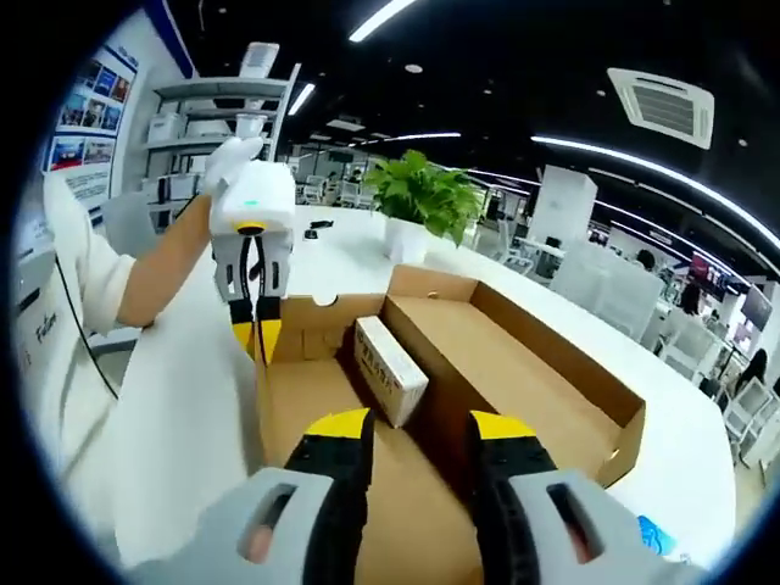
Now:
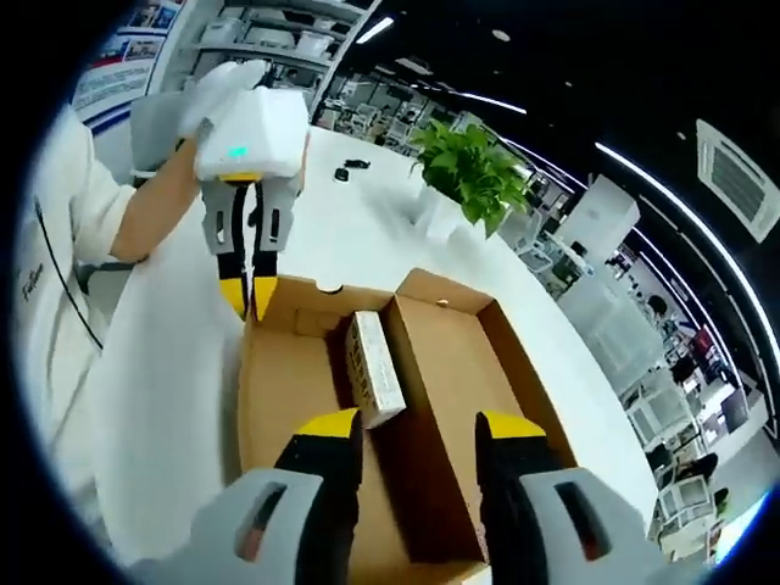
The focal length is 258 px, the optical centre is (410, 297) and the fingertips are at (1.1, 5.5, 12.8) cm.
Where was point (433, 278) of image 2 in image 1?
[416, 272]
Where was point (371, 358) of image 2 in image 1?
[382, 348]
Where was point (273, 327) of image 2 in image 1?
[284, 358]
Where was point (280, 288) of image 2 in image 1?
[285, 320]
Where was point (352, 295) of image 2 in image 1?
[349, 303]
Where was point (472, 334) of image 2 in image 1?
[473, 316]
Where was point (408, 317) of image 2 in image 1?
[406, 308]
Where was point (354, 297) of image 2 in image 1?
[351, 306]
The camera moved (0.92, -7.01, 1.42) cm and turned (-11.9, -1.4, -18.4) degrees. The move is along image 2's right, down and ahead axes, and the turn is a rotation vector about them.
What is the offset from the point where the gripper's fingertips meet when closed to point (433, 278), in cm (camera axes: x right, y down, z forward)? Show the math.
In image 1: (416, 272)
Lens distortion: small
With the camera's turn undone = (416, 272) rotated by (11.9, 1.4, 18.4) degrees = (439, 221)
Shift in y = 221 - 278 = -57 px
Pixels from centre = 221 - 297 = -76 px
Depth = (focal length · move down - pixels from centre · move ahead) / shift = (258 · (-7.01) - (-76) · 1.42) / (-57) = (-1808.58 - (-107.92)) / (-57) = -1700.66 / (-57) = 29.8 cm
Right of the camera = (x - centre x) · depth / focal length = (433 - 410) · 29.8 / 258 = 2.7 cm
Down from the camera = (y - centre y) · depth / focal length = (278 - 297) · 29.8 / 258 = -2.2 cm
Offset = (right, down, depth) - fingertips = (2.7, -2.2, 29.8) - (1.1, 5.5, 12.8) = (1.6, -7.7, 17.0) cm
Between the fingers? no
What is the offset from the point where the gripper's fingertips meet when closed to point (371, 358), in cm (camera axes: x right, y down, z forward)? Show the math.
In image 1: (382, 348)
Lens distortion: small
With the camera's turn undone = (382, 348) rotated by (11.9, 1.4, 18.4) degrees = (383, 284)
Shift in y = 284 - 358 = -74 px
Pixels from centre = 284 - 297 = -13 px
Depth = (focal length · move down - pixels from centre · move ahead) / shift = (258 · (-7.01) - (-13) · 1.42) / (-74) = (-1808.58 - (-18.46)) / (-74) = -1790.12 / (-74) = 24.2 cm
Right of the camera ≈ -3.7 cm
Down from the camera ≈ 5.9 cm
Offset = (right, down, depth) - fingertips = (-3.7, 5.9, 24.2) - (1.1, 5.5, 12.8) = (-4.8, 0.4, 11.4) cm
Between the fingers? no
